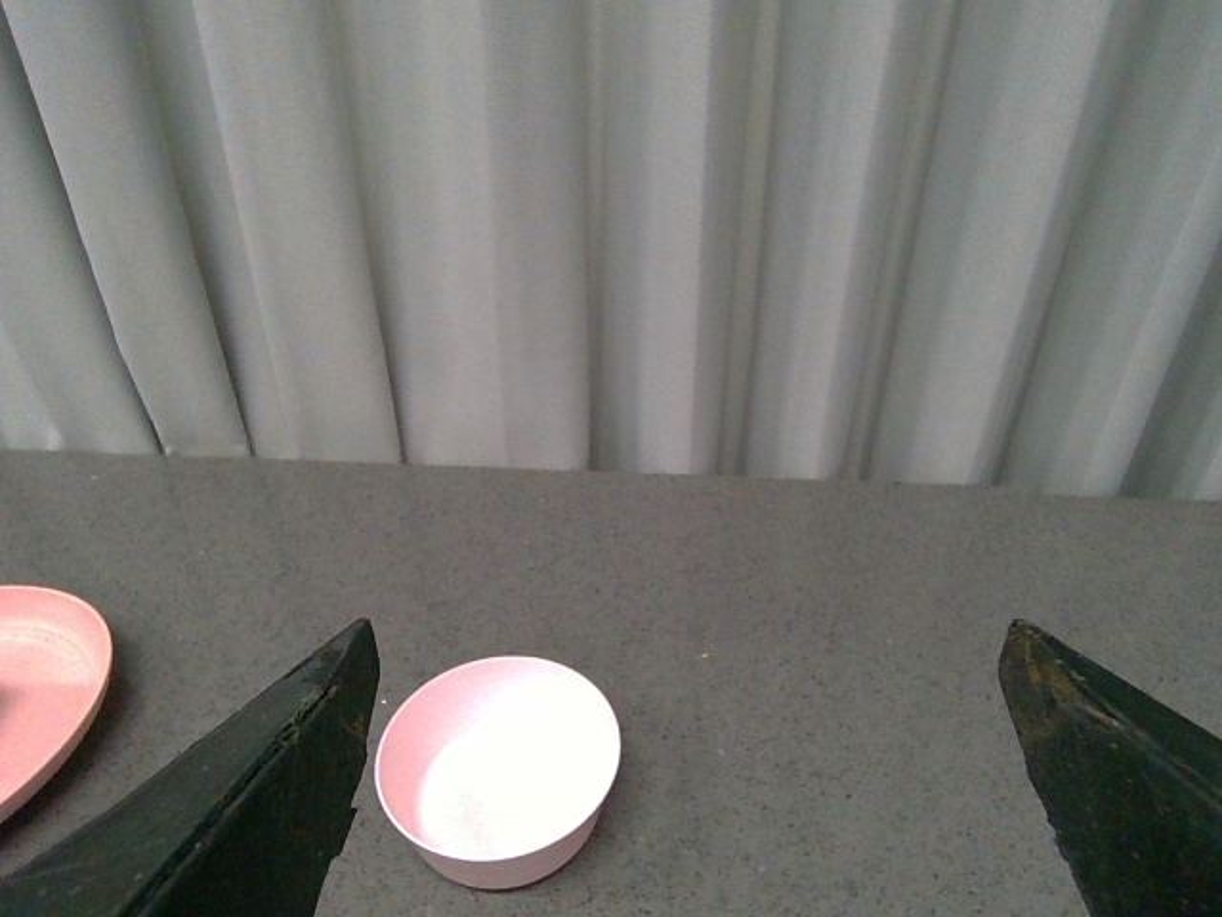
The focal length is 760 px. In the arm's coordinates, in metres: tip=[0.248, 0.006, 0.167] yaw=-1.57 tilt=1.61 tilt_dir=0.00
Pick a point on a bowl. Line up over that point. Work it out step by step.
Bowl: pixel (499, 767)
Where the gripper would land: below the image
Error right in the image ~ -0.076 m
Error up in the image ~ 0.218 m
Image right, in the arm's axes = (cos(yaw), sin(yaw)) = (cos(-1.57), sin(-1.57)) = (0.001, -1.000)
Image up, in the arm's axes = (-sin(yaw), cos(yaw)) = (1.000, 0.001)
Move = error right * image right + error up * image up = -0.076 * (0.001, -1.000) + 0.218 * (1.000, 0.001) = (0.218, 0.076) m
Goal = tip + move = (0.248, 0.006) + (0.218, 0.076) = (0.466, 0.082) m
Distance to move = sqrt(0.218**2 + 0.076**2) = 0.231 m
Lined up before the move (within 0.02 m)? 0.231 >= 0.02, so no
